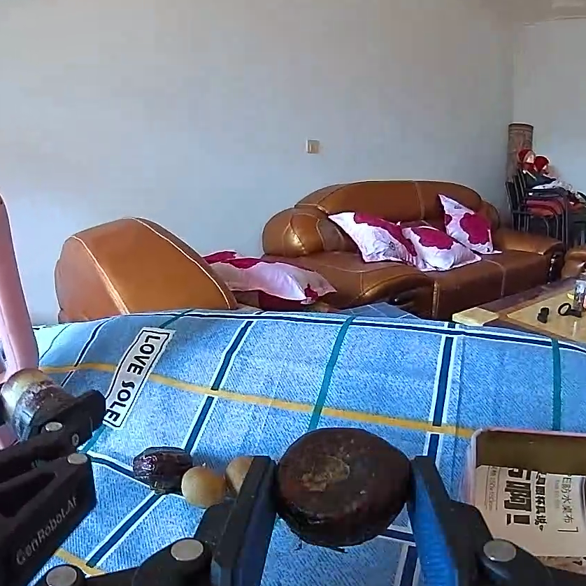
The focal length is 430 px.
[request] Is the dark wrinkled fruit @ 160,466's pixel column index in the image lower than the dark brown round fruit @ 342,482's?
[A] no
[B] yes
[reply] B
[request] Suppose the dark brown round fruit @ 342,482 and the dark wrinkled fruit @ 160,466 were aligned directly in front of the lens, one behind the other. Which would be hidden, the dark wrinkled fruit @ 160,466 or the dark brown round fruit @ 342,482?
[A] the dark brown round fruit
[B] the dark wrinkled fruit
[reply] B
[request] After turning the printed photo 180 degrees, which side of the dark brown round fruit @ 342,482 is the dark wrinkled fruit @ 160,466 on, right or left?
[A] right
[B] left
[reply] A
